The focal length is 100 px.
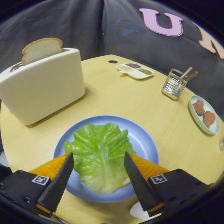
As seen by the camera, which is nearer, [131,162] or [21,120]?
[131,162]

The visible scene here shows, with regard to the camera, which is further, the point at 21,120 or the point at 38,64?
the point at 21,120

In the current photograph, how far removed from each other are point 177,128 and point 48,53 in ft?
1.277

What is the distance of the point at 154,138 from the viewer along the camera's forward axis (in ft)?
0.753

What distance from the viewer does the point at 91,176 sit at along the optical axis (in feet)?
0.410

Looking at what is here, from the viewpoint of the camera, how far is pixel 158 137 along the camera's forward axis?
233 mm

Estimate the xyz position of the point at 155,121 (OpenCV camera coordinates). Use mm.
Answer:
(123, 31, 265)

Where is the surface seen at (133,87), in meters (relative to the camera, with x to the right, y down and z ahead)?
(0.081, -0.102, 0.358)

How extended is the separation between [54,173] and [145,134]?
0.177 meters

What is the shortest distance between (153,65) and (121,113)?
507mm

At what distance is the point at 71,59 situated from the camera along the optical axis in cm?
17.3

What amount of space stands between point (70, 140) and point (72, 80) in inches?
6.06

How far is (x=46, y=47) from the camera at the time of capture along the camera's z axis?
4.87 inches

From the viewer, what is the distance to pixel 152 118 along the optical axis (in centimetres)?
27.2

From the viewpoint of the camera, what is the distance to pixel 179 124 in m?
0.266

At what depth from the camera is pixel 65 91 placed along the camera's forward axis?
8.75 inches

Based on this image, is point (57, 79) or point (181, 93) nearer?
point (57, 79)
